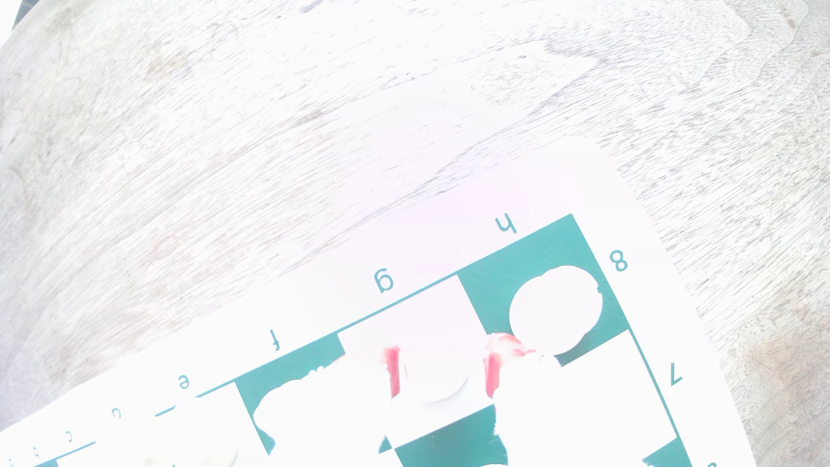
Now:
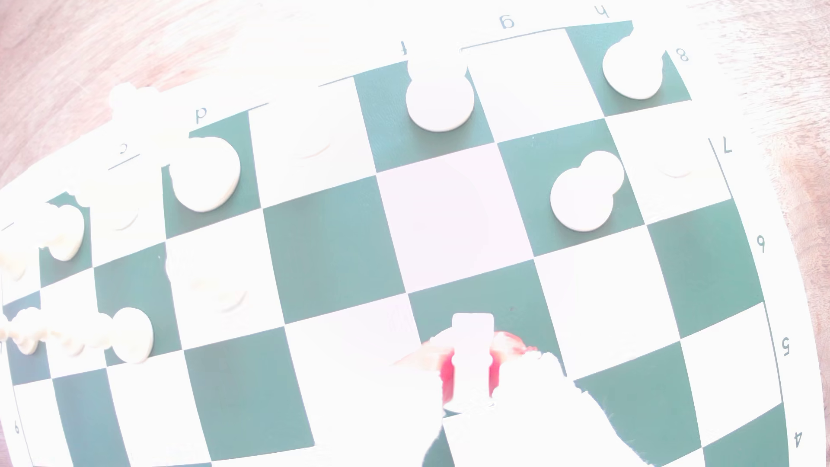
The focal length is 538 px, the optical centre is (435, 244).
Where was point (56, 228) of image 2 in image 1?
out of view
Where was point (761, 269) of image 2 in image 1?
out of view
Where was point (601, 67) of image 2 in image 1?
[507, 319]
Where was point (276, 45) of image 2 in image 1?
[154, 335]
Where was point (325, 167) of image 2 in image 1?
out of view
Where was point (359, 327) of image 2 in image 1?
out of view
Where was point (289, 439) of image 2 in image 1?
out of view
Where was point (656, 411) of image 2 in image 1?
out of view
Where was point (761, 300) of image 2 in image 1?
out of view
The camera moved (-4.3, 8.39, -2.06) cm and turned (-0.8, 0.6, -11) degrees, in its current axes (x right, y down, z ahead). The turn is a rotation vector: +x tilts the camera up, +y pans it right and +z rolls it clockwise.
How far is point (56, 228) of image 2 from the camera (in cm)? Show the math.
Match in image 1: out of view, so can't triangulate
Depth by eye: about 15.2 cm
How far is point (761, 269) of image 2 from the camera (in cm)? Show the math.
Match in image 1: out of view, so can't triangulate
Depth by eye: about 15.0 cm
